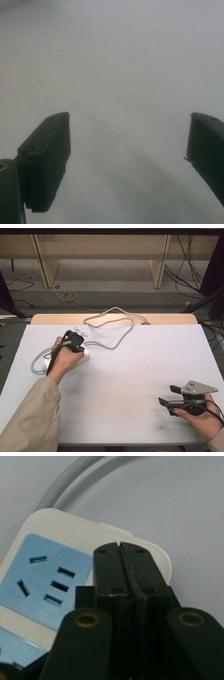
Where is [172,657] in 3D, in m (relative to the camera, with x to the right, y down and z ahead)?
(0.013, 0.019, 0.070)

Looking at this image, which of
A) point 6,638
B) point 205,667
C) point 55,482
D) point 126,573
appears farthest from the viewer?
point 55,482

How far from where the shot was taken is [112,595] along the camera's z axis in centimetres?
7.9

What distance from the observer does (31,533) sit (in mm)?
139

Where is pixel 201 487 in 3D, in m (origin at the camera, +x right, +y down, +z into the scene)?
(0.048, -0.043, 0.168)

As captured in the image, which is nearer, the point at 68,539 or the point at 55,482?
the point at 68,539

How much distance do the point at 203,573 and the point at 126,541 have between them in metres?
0.053

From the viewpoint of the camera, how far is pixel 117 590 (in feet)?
0.269

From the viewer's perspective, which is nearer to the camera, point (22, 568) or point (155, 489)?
point (22, 568)

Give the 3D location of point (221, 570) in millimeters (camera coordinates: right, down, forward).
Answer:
(53, 1, 154)

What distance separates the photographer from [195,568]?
0.156 meters

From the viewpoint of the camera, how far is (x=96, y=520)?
16.9 cm

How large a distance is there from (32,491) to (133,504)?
6.0 cm

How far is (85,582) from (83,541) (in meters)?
0.018

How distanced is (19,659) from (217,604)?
0.091 m

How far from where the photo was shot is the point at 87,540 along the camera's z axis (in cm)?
13.5

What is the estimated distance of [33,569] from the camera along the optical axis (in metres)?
0.134

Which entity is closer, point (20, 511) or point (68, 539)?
point (68, 539)

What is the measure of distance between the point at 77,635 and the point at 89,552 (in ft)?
0.230

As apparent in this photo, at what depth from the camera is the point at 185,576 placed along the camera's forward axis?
15.6cm

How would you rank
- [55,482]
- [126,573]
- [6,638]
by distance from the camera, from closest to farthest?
[126,573], [6,638], [55,482]

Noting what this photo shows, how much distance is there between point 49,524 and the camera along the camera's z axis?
13.9cm

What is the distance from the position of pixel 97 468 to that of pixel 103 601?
0.391 ft
